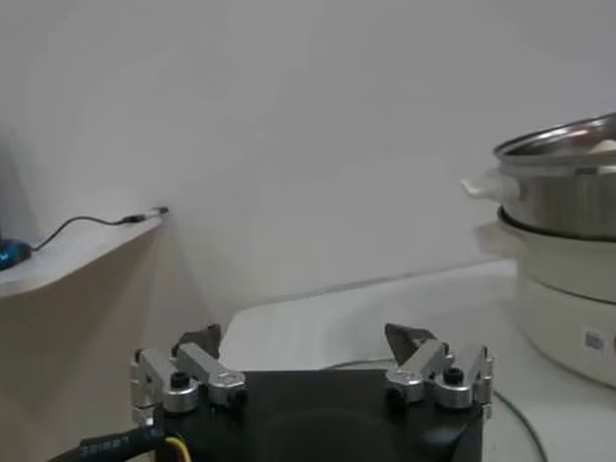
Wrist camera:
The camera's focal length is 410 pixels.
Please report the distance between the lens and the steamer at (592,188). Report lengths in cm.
33.9 centimeters.
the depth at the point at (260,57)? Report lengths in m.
0.688 meters.
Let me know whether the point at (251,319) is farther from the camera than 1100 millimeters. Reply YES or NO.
NO.
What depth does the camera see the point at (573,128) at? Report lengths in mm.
523 millimeters.
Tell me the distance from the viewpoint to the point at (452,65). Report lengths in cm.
67.3 centimeters.
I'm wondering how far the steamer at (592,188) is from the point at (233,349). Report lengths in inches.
19.3 inches.
